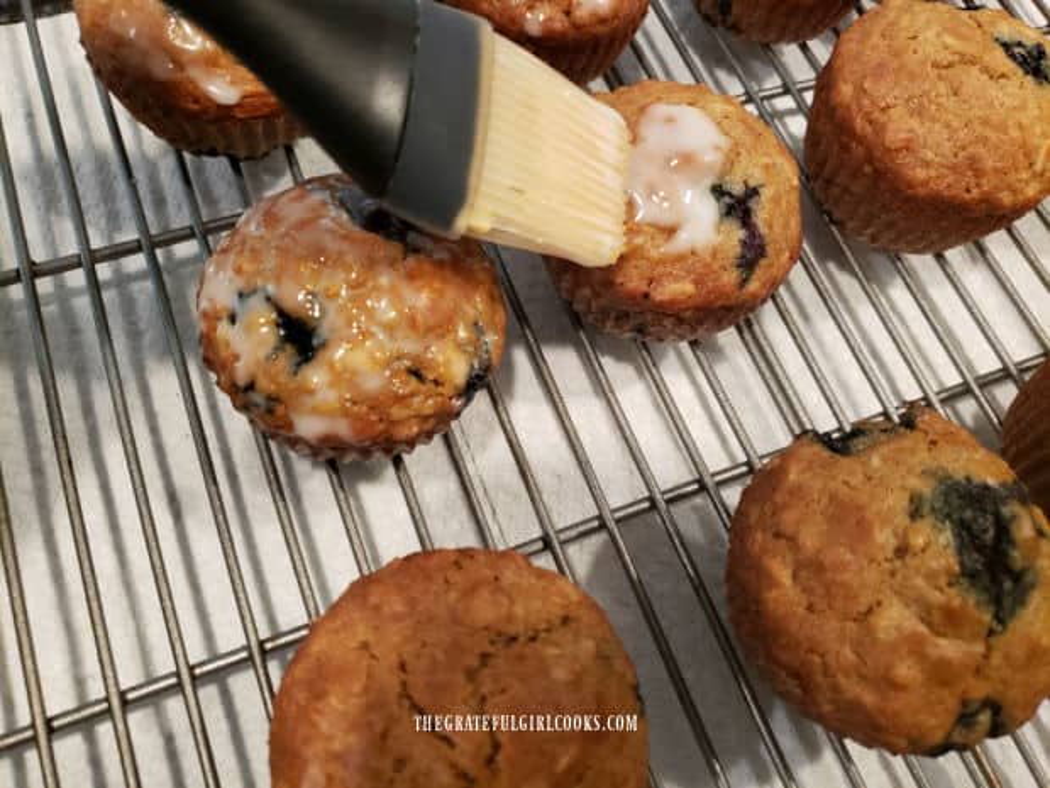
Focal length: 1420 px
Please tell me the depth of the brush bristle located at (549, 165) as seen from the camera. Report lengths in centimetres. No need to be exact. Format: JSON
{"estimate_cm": 26}

